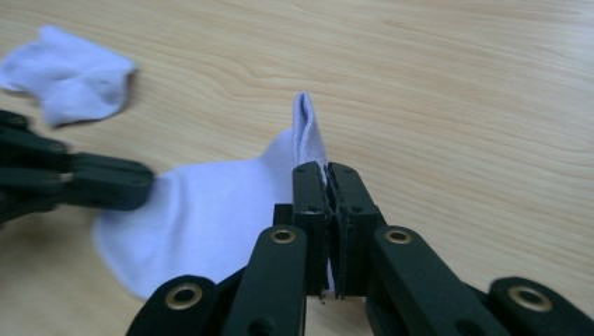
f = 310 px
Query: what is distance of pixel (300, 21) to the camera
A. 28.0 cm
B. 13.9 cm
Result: A
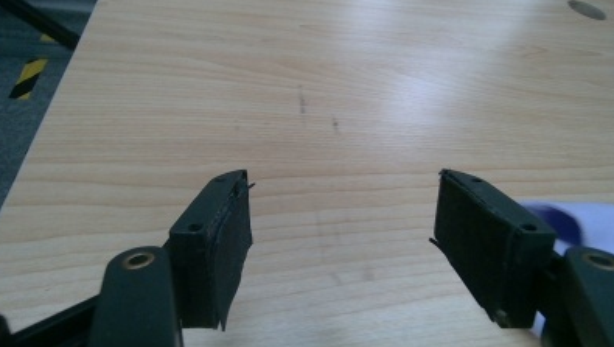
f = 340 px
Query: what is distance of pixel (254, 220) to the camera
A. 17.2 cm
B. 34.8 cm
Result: A
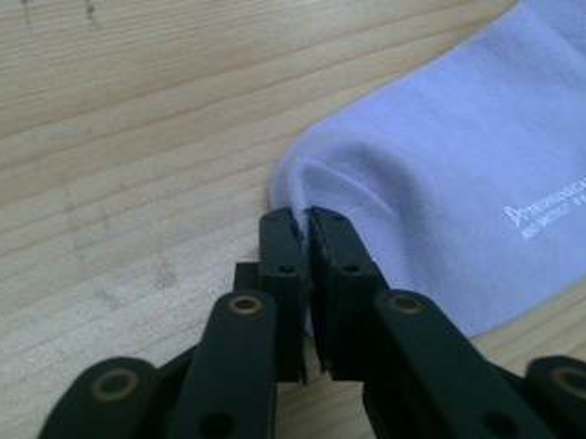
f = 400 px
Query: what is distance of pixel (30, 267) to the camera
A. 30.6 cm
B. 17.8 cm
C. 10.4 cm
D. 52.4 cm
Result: C
